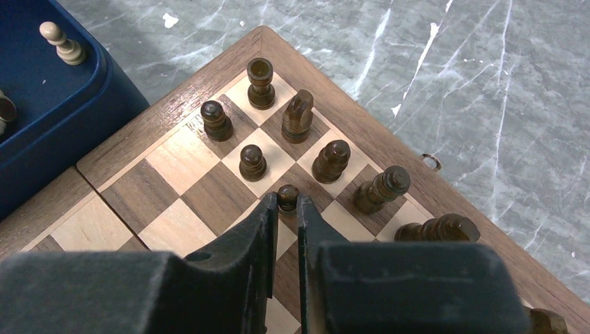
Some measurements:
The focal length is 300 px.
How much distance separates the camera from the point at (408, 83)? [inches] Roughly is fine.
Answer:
9 in.
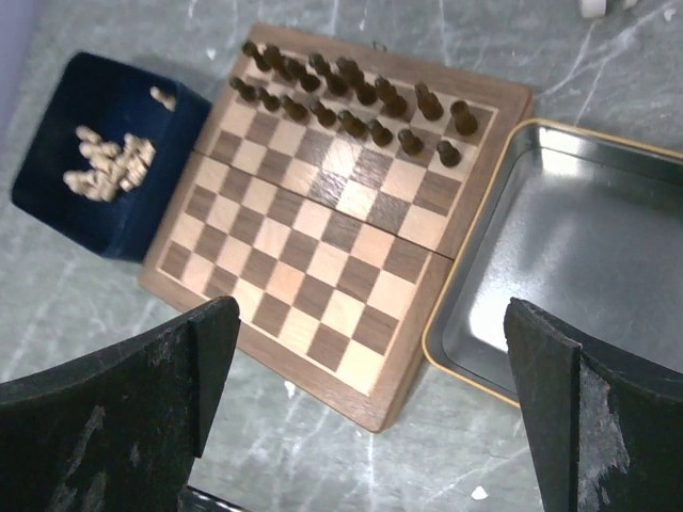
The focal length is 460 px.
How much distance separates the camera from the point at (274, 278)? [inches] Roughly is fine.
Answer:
16 in.
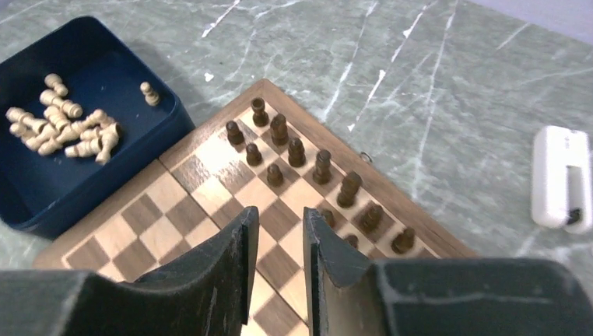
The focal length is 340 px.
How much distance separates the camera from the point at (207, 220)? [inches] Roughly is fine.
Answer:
12 in.
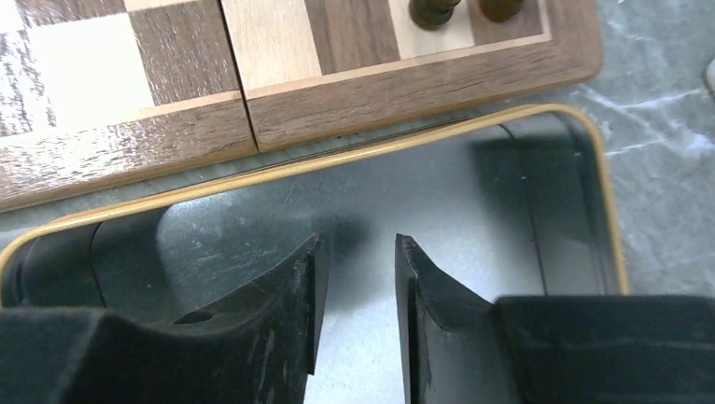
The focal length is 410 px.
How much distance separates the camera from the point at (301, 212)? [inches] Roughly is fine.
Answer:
7 in.
